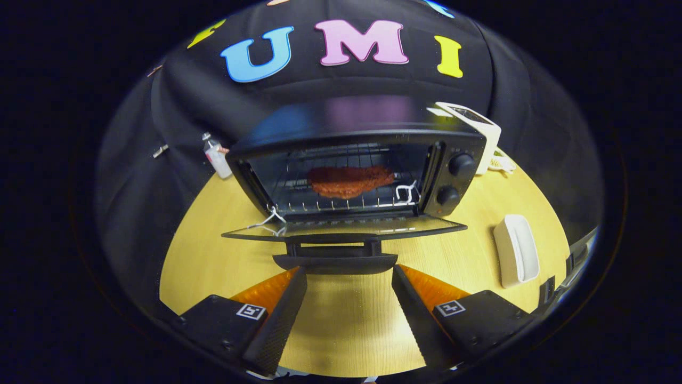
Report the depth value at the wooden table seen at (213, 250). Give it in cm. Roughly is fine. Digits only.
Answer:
29
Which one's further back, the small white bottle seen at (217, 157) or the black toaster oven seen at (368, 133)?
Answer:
small white bottle
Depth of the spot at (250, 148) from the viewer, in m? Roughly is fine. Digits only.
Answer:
0.18
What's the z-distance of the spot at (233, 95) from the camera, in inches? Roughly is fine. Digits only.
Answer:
19
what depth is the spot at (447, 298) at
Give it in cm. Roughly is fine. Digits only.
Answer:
8
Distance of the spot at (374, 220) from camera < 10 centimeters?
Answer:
Nope.
